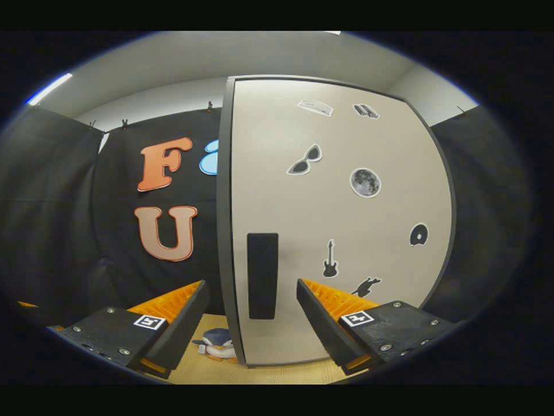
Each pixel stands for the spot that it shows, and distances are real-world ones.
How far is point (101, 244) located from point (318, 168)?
112.3 cm

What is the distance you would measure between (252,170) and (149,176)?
759 mm

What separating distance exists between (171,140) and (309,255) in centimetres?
88.9

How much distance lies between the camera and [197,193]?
2.430 feet

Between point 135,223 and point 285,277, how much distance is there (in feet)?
2.778

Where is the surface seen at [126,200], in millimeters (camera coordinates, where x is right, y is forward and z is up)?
(-752, 695, 48)

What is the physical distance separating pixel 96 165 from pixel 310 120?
1213 millimetres

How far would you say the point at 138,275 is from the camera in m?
0.690

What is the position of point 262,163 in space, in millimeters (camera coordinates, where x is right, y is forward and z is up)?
(-17, 224, 63)

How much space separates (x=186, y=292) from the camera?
0.373ft

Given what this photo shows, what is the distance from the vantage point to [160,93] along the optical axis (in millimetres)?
1112

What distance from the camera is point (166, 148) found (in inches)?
28.84

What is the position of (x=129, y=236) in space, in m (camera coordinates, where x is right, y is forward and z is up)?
(-0.729, 0.690, -0.158)

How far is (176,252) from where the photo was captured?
71.5cm

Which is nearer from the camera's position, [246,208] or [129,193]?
[246,208]

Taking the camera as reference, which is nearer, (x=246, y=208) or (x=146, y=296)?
(x=246, y=208)

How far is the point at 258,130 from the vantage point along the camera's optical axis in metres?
0.231

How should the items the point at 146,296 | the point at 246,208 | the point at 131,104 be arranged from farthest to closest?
the point at 131,104
the point at 146,296
the point at 246,208

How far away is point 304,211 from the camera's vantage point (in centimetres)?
22.0

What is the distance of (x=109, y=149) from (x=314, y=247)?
123.2 centimetres

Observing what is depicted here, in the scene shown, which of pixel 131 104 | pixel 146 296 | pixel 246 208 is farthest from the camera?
pixel 131 104

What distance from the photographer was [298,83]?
0.255 meters
